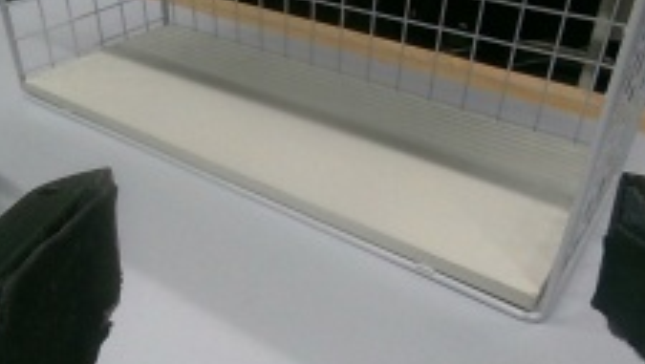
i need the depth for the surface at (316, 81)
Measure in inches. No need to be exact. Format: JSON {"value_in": 19}
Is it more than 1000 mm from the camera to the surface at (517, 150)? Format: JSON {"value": false}
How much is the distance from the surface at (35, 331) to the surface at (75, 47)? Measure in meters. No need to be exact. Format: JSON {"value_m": 0.52}
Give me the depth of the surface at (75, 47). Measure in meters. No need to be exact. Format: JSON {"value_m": 0.53}
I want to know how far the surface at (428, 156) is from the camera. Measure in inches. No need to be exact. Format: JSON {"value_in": 15}
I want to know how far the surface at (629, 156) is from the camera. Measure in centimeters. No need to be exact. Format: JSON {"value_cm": 43}
